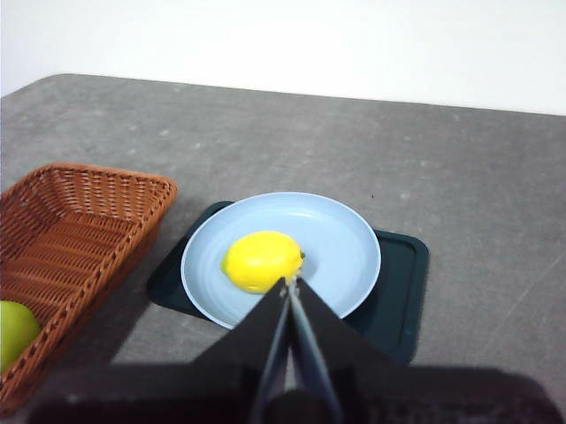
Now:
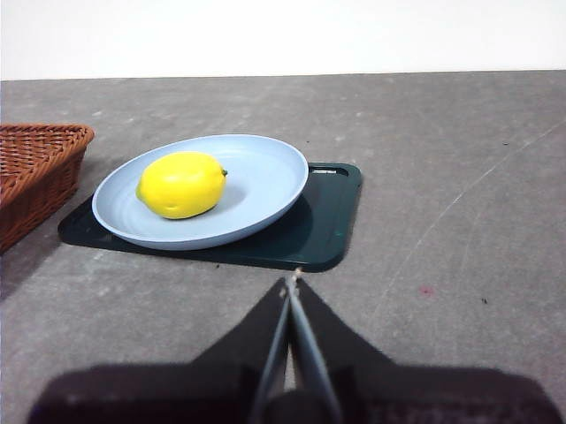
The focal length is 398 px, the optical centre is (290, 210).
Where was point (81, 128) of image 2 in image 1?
[165, 184]
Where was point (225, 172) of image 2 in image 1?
[303, 255]
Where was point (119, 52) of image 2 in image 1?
[182, 59]
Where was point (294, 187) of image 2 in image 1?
[364, 270]
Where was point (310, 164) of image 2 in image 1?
[378, 234]
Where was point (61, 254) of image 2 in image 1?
[151, 316]
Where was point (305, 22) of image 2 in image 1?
[373, 48]
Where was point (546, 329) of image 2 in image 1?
out of view
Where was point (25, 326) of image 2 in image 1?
hidden
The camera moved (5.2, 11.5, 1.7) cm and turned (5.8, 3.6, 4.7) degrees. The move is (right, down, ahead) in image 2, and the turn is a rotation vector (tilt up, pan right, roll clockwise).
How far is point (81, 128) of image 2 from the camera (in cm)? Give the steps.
Same point in image 1: (165, 184)
Lens distortion: small
Without the rotation = (165, 184) rotated by (-5.8, -3.6, -4.7) degrees = (137, 236)
Disparity in y = 236 − 128 = 108 px
Pixels from centre = 236 − 210 = 26 px
Depth = (focal length × move down − pixels from centre × move ahead) ÷ disparity = (398 × 11.5 − 26 × 1.7) ÷ 108 = (4577 − 44.2) ÷ 108 = 4532.8 ÷ 108 = 42.0 cm
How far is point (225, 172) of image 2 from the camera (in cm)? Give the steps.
Same point in image 1: (303, 255)
Lens distortion: small
Without the rotation = (303, 255) rotated by (-5.8, -3.6, -4.7) degrees = (283, 296)
Disparity in y = 296 − 172 = 124 px
Pixels from centre = 296 − 210 = 86 px
Depth = (focal length × move down − pixels from centre × move ahead) ÷ disparity = (398 × 11.5 − 86 × 1.7) ÷ 124 = (4577 − 146.2) ÷ 124 = 4430.8 ÷ 124 = 35.7 cm
